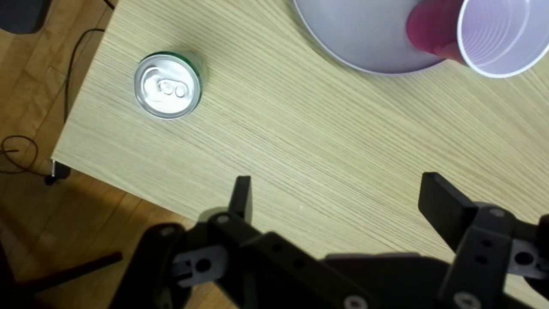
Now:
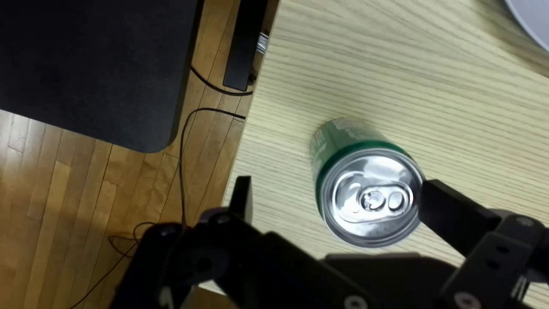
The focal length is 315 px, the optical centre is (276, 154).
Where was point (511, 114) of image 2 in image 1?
[293, 71]
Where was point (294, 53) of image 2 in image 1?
out of view
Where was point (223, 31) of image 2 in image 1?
out of view
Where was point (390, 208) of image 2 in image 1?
[177, 95]
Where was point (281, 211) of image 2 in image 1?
[127, 108]
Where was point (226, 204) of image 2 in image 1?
[81, 92]
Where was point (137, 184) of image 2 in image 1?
[12, 93]
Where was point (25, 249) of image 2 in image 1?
out of view
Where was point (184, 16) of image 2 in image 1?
out of view
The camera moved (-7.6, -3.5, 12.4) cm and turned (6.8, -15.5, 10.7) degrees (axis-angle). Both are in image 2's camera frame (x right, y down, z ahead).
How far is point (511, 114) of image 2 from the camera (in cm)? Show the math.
In image 1: (293, 71)
Lens distortion: small
Corrected for the turn = (293, 71) rotated by (-6.8, 15.5, -10.7) degrees = (367, 97)
Parallax in x = 367 - 511 = -144 px
Pixels from centre = 367 - 276 = 91 px
Depth = (focal length * move right - pixels from centre * move ahead) / parallax = (315 * (-7.6) - 91 * 12.4) / (-144) = (-2394 - 1128.4) / (-144) = -3522.4 / (-144) = 24.5 cm
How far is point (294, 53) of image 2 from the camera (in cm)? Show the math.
In image 1: out of view, so can't triangulate
Depth by eye ≈ 24.4 cm
